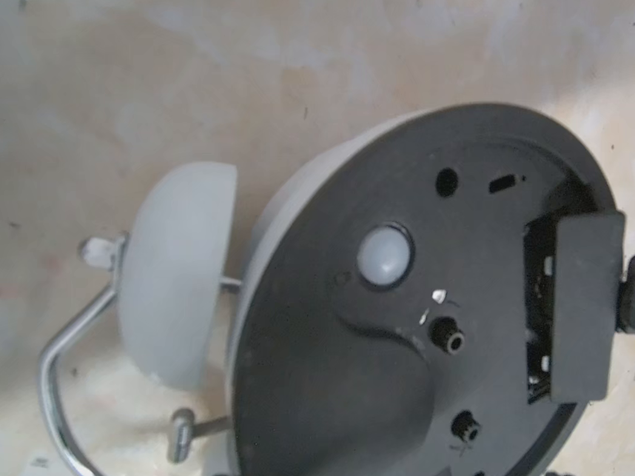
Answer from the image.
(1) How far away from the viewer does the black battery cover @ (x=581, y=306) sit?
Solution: 9.9 cm
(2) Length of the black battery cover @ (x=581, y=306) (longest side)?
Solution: 4.8 cm
